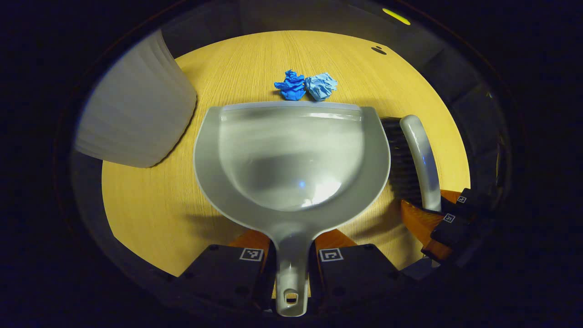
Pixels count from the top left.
Where in the image do you see the grey dustpan, and how far from the camera (in metres)?
x=291, y=159, 0.162m
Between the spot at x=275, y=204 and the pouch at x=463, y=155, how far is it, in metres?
Not in the image.
what depth is the spot at x=176, y=108 at
In metres, please.
0.120m.
